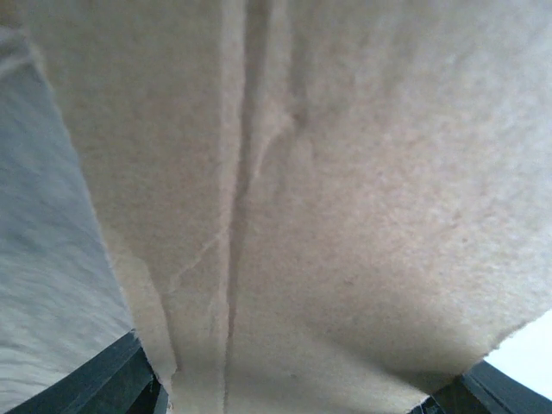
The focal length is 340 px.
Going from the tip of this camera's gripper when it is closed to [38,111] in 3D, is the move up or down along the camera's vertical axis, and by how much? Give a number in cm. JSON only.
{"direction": "up", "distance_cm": 14.7}

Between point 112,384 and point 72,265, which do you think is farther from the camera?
point 72,265

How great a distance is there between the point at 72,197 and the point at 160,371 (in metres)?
0.371

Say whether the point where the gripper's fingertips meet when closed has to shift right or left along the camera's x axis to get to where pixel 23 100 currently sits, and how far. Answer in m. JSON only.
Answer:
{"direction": "left", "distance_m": 0.283}

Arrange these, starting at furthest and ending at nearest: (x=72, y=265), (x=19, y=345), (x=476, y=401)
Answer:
(x=72, y=265), (x=19, y=345), (x=476, y=401)

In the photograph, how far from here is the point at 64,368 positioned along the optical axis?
30.9cm

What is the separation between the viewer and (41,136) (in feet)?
1.226

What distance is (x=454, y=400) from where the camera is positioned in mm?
57

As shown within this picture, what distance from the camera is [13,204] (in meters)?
0.320

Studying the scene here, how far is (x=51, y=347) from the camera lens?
30.6cm

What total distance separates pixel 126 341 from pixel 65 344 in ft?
1.028

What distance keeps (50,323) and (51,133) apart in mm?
215

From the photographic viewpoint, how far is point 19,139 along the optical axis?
13.74 inches

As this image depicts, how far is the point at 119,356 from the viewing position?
0.067 meters

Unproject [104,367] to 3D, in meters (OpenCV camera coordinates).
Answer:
(-0.032, 0.029, 0.062)

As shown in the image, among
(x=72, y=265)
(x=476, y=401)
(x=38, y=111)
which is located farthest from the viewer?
(x=38, y=111)

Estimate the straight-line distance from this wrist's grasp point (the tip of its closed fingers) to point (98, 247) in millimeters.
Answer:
363

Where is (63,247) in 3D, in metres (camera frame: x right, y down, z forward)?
(-0.226, 0.039, 0.350)

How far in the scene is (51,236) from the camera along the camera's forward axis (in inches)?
13.50

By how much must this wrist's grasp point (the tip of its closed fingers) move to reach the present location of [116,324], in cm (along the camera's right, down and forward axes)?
(-18.3, 9.3, 27.9)

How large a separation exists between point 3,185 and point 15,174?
0.018 m

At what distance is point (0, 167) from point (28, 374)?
193mm

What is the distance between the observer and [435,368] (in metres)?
0.062

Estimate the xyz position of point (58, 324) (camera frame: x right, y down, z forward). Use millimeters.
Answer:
(-211, 109, 318)

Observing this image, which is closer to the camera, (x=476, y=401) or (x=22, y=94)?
(x=476, y=401)

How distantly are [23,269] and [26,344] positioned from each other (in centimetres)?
6.7

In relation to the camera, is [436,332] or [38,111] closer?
[436,332]
